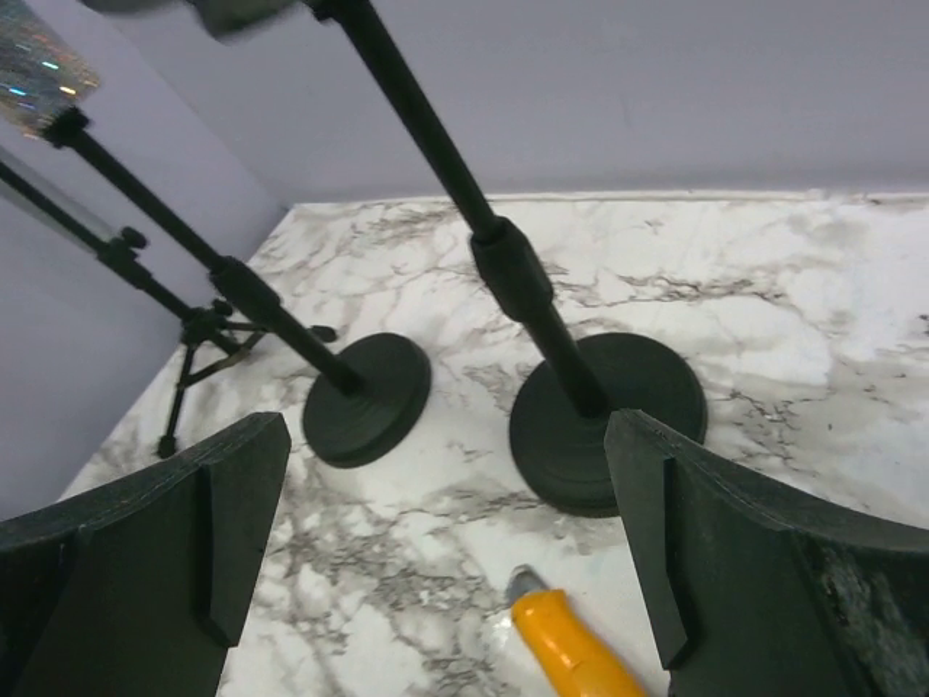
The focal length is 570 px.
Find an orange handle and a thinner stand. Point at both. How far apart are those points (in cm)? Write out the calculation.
Orange handle: at (574, 654), depth ≈ 24.2 cm
Thinner stand: at (370, 400), depth ≈ 40.2 cm
Offset across the image ≈ 14.9 cm
Depth offset = 40.2 - 24.2 = 16.0 cm
Total distance = sqrt(offset across the image^2 + depth offset^2) = sqrt(14.9^2 + 16.0^2) = 21.9 cm
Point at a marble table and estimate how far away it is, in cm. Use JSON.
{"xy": [770, 305], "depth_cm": 31.4}
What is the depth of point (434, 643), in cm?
29.3
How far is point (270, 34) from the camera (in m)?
0.494
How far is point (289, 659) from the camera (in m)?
0.330
